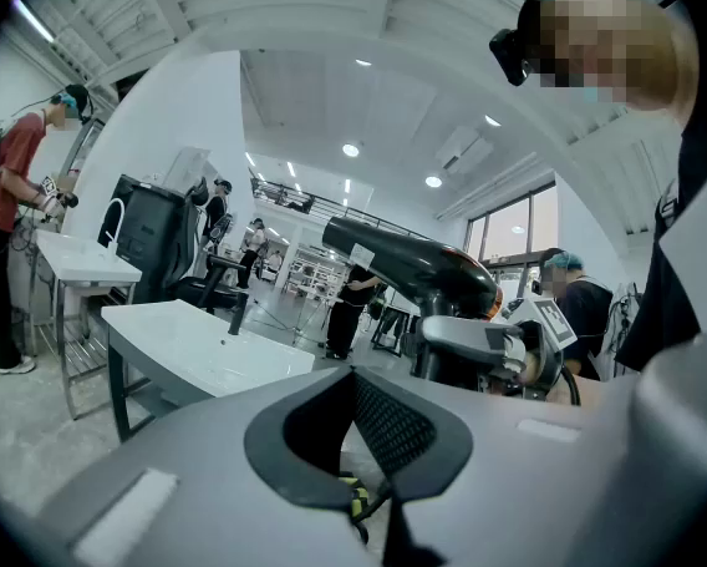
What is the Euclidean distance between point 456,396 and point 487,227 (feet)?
20 ft
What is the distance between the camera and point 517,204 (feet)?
12 ft
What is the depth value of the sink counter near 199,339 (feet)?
2 ft
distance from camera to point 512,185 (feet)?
11 ft
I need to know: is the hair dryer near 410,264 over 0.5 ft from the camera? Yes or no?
Yes
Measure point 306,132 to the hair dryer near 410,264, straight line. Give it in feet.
22 ft
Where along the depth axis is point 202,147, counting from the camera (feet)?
6 ft
